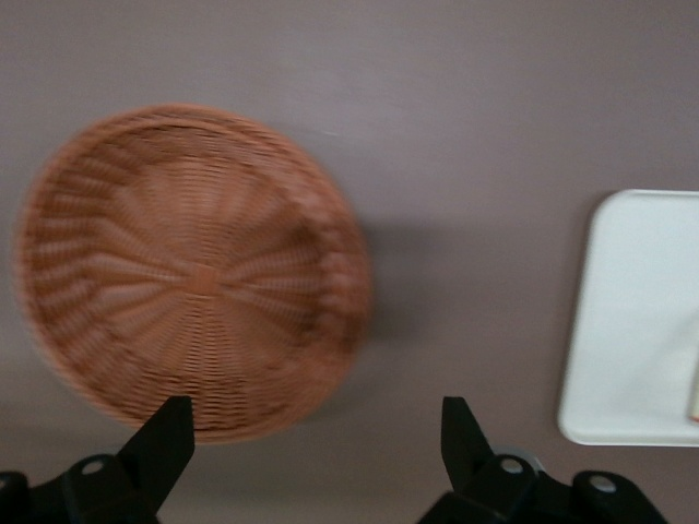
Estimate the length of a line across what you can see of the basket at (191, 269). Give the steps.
Actual size ≈ 29.1 cm
Edge pixels: (18, 232), (369, 312)
Apparent size = √((369 - 18)² + (312 - 232)²) = 360 px
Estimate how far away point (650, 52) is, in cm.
36.1
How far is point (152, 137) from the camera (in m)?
0.329
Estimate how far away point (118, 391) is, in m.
0.388
